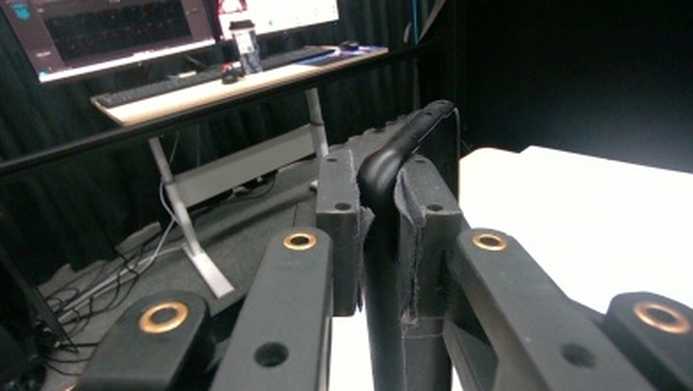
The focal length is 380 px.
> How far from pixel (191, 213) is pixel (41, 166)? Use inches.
49.7 inches
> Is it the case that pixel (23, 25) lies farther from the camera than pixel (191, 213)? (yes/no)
no
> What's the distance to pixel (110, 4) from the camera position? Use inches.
50.1 inches
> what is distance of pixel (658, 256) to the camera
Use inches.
16.1 inches
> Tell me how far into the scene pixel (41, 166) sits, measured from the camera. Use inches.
32.1 inches
